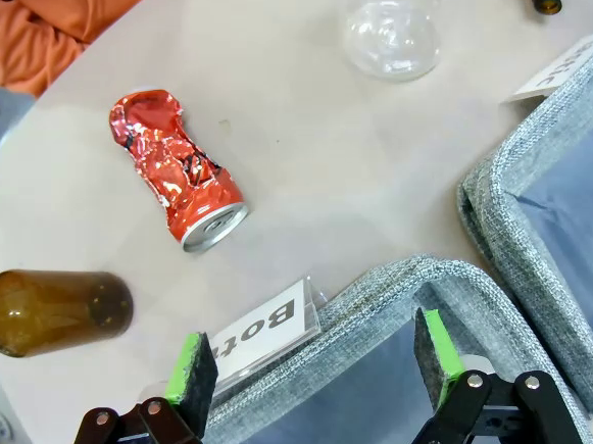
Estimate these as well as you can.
Of point (384, 222) and point (79, 62), which is a longer way from the camera?

Point (79, 62)

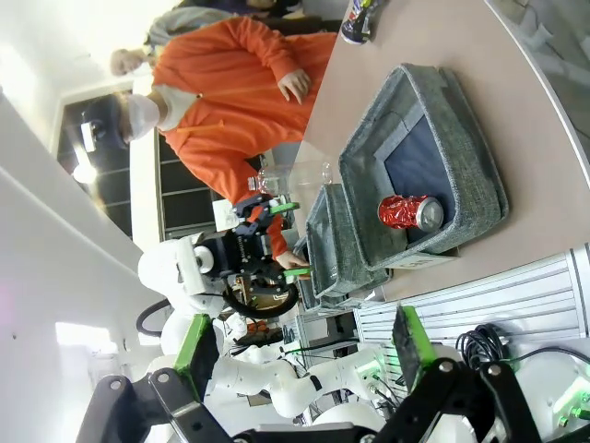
Of point (71, 68) and the basket seen at (471, 158), which is a longer way from the camera?

Point (71, 68)

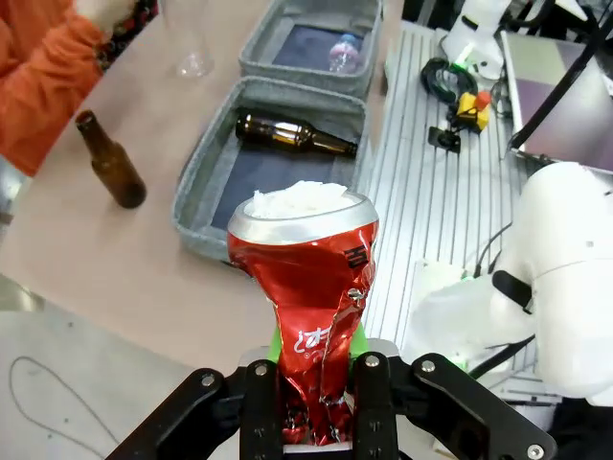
Of point (195, 47) and the crushed shiny red can seen at (311, 288), which is a longer way from the camera?

Point (195, 47)

